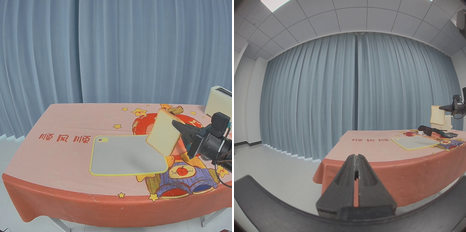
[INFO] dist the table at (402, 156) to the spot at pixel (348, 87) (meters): 1.27
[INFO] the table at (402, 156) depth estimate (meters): 0.24
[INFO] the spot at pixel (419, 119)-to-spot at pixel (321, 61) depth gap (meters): 0.23
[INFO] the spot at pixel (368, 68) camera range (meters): 1.27
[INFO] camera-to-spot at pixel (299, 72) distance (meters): 1.45
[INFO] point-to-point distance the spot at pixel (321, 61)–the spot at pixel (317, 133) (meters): 1.46
